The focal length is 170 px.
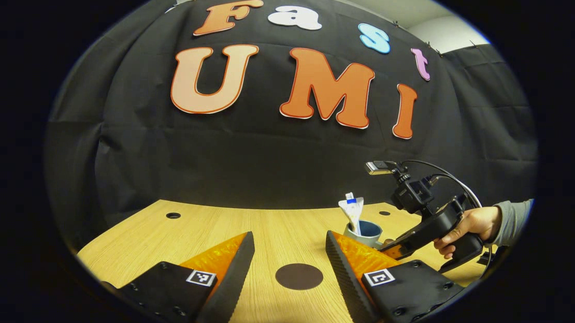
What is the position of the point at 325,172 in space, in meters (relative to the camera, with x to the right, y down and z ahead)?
(0.155, 0.049, 0.659)

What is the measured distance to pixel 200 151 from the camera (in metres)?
0.534

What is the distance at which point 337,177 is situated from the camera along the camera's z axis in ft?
2.224

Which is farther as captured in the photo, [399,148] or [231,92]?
[399,148]

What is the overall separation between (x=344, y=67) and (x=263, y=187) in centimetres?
64.4

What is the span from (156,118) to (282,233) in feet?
2.148

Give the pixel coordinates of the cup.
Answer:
(364, 230)

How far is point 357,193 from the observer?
719mm

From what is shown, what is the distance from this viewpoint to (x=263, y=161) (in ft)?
1.948

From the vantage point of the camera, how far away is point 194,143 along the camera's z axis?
52.1 centimetres

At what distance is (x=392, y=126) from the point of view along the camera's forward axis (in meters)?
0.673

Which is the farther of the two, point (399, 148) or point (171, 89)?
point (399, 148)

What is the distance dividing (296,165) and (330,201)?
253mm

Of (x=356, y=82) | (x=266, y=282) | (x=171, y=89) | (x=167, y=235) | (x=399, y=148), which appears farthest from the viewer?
(x=399, y=148)

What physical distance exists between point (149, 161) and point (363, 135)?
35.39 inches

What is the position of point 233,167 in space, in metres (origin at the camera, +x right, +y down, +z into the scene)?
(-0.194, 0.026, 0.577)

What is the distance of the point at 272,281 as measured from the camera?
257mm

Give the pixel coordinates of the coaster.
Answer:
(298,276)

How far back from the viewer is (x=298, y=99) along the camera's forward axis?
1.809 feet
